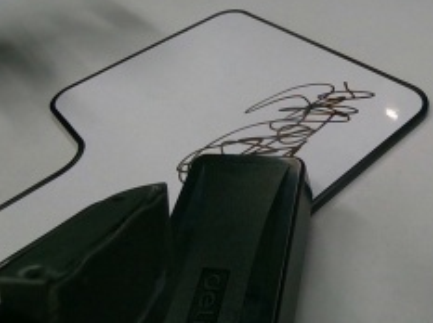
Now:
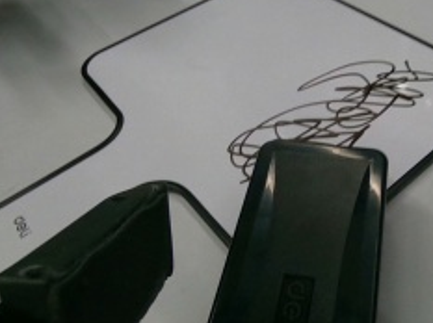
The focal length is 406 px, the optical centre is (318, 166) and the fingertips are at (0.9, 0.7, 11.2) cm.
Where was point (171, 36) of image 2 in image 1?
[136, 70]
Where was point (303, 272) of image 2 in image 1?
[220, 266]
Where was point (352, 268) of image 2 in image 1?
[263, 260]
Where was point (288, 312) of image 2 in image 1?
[204, 301]
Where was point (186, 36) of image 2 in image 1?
[149, 69]
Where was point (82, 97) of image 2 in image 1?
[49, 128]
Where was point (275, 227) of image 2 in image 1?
[199, 228]
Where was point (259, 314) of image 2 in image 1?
[177, 304]
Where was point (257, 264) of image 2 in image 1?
[179, 260]
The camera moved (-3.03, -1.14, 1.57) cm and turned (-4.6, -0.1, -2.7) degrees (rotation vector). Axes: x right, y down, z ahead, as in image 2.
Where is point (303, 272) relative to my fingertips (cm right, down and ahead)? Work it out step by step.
Same point in image 1: (220, 266)
Lens distortion: small
Corrected for the turn = (220, 266) rotated by (4.6, 0.1, 2.7) degrees = (219, 227)
Disparity in x = 219 - 303 = -84 px
Pixels from centre = 219 - 318 = -99 px
Depth = (focal length * move right - pixels from centre * move ahead) / disparity = (406 * (-3.03) - (-99) * 1.57) / (-84) = (-1230.18 - (-155.43)) / (-84) = -1074.75 / (-84) = 12.8 cm
Right of the camera = (x - centre x) * depth / focal length = (303 - 318) * 12.8 / 406 = -0.5 cm
Down from the camera = (y - centre y) * depth / focal length = (272 - 166) * 12.8 / 406 = 3.3 cm
From the fingertips = (right, down, depth) - fingertips = (-0.5, 3.3, 12.8) - (0.9, 0.7, 11.2) = (-1.4, 2.6, 1.6) cm
Between the fingers? no
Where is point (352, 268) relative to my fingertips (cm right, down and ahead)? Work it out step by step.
Same point in image 1: (263, 260)
Lens distortion: small
Corrected for the turn = (263, 260) rotated by (4.6, 0.1, 2.7) degrees = (261, 224)
Disparity in x = 261 - 352 = -91 px
Pixels from centre = 261 - 318 = -57 px
Depth = (focal length * move right - pixels from centre * move ahead) / disparity = (406 * (-3.03) - (-57) * 1.57) / (-91) = (-1230.18 - (-89.49)) / (-91) = -1140.69 / (-91) = 12.5 cm
Right of the camera = (x - centre x) * depth / focal length = (352 - 318) * 12.5 / 406 = 1.0 cm
Down from the camera = (y - centre y) * depth / focal length = (268 - 166) * 12.5 / 406 = 3.1 cm
From the fingertips = (right, down, depth) - fingertips = (1.0, 3.1, 12.5) - (0.9, 0.7, 11.2) = (0.1, 2.4, 1.3) cm
Between the fingers? no
